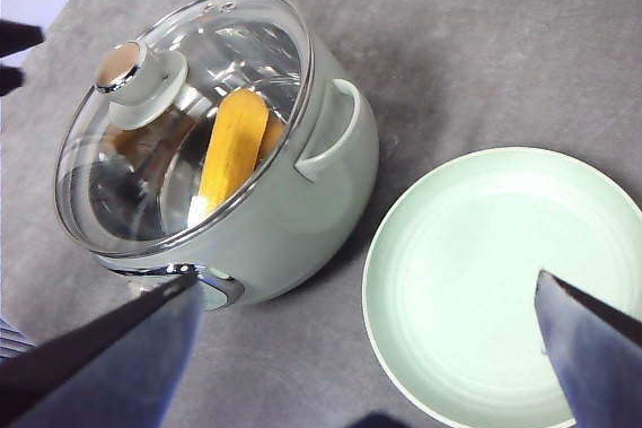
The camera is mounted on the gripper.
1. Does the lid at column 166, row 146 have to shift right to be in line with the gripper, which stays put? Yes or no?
yes
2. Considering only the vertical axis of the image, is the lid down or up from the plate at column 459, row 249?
up
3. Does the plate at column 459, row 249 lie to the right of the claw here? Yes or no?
yes
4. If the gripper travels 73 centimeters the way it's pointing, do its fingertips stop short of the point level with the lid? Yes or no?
no
